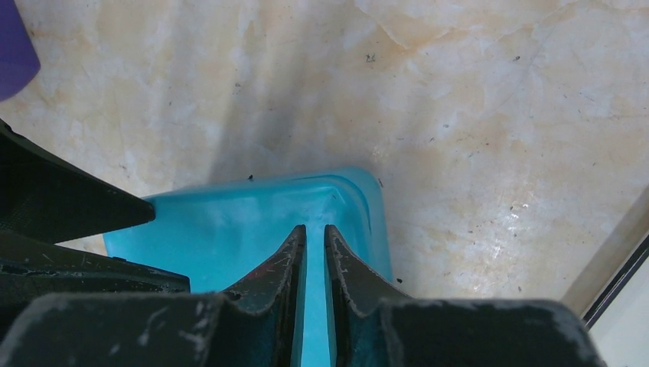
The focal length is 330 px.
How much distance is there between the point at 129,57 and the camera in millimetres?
273

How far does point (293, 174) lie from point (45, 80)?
0.848 feet

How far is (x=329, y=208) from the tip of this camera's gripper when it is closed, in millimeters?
24

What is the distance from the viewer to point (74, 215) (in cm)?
18.2

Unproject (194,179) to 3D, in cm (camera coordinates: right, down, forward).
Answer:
(-10.8, -0.5, 27.3)

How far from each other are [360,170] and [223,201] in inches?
3.67

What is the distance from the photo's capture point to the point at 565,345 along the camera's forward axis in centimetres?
3.1

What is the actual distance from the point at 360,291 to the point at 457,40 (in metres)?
0.185

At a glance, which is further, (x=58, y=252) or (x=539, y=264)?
(x=539, y=264)

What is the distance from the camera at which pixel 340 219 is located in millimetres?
169

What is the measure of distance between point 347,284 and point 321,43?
0.189 m

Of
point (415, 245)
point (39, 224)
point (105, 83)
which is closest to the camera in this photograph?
point (39, 224)

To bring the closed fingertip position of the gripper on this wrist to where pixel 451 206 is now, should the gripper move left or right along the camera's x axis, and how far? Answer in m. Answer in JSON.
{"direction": "right", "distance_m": 0.088}

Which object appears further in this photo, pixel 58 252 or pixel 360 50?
pixel 360 50

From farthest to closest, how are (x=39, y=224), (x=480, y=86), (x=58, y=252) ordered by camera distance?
(x=480, y=86) > (x=39, y=224) > (x=58, y=252)

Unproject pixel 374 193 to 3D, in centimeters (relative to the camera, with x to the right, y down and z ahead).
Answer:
(3.3, 0.5, 22.2)

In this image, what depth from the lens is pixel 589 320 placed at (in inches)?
7.48

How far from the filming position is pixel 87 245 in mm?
321

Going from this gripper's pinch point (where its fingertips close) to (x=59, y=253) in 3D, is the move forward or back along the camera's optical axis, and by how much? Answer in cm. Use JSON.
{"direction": "back", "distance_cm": 3.3}

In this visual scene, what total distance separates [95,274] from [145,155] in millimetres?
185

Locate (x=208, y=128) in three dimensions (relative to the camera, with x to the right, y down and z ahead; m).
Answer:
(-0.092, -0.046, 0.262)

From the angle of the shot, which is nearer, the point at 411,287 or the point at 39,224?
the point at 39,224

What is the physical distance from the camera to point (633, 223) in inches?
7.52

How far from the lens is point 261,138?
0.821ft

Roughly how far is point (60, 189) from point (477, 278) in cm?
25.3

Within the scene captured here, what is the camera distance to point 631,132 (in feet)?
0.606

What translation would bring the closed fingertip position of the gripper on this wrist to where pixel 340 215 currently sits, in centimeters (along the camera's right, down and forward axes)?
(1.2, -0.5, 1.9)
